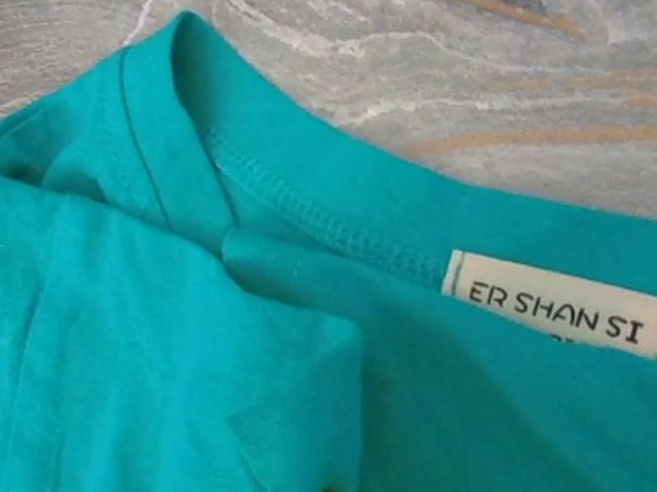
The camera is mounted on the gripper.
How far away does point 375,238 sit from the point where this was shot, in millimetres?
139 millimetres
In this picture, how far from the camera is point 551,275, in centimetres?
12.4 centimetres
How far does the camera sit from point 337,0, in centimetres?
15.5 centimetres
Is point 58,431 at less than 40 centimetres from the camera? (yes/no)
yes
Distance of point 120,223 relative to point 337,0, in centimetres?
7.1 centimetres
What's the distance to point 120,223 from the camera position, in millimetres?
160 millimetres
